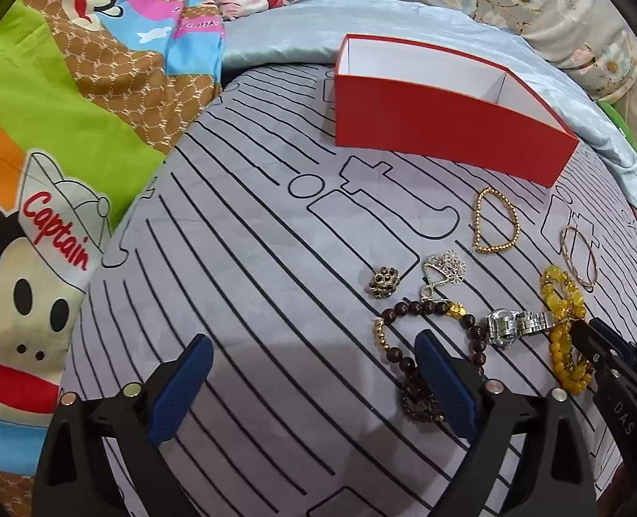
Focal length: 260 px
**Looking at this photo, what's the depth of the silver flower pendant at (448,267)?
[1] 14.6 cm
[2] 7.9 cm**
1

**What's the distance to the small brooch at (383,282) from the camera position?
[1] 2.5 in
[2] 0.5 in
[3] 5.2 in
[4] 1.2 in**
3

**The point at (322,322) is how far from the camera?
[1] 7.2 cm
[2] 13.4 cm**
2

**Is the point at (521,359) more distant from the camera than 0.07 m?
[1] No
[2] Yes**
2

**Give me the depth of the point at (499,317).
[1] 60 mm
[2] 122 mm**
2

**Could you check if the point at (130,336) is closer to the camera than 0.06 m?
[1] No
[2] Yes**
1

